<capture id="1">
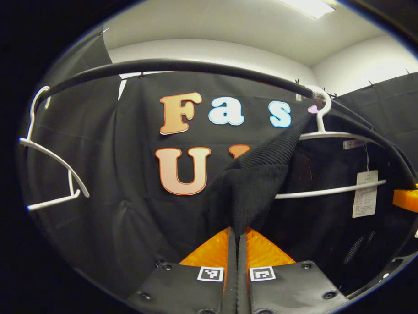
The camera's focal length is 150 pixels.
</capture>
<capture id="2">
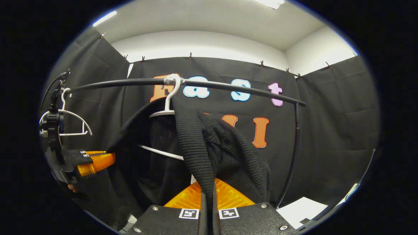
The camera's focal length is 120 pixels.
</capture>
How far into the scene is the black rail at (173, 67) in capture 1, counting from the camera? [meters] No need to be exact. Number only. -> 0.12
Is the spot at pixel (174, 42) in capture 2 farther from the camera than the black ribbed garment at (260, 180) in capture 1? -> yes
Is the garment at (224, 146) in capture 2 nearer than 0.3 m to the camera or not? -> yes
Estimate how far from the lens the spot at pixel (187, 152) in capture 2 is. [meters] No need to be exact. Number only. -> 0.12
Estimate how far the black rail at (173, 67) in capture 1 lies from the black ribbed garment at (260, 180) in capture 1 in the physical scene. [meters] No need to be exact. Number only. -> 0.16
